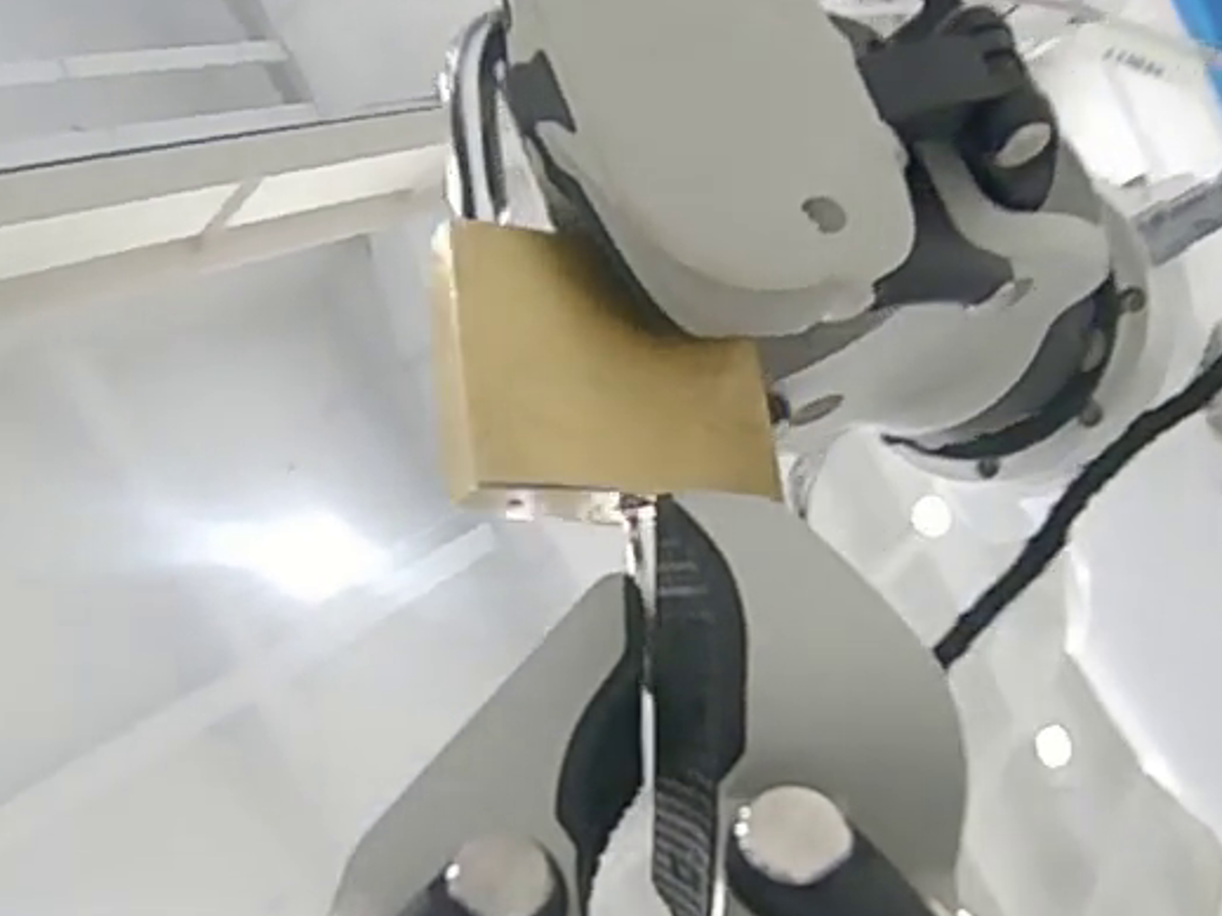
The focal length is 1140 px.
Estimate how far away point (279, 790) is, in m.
3.18
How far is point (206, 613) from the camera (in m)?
3.15
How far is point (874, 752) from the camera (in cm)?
9.9
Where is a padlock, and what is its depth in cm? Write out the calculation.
Location: (596, 387)
Edge pixels: (434, 370), (756, 358)
Size in the image = √((756 − 434)² + (370 − 358)²) = 322 px
True size ≈ 3.9 cm
Distance from the camera = focal length × true size ÷ size in the image = 1140 × 3.9 ÷ 322 = 13.8 cm
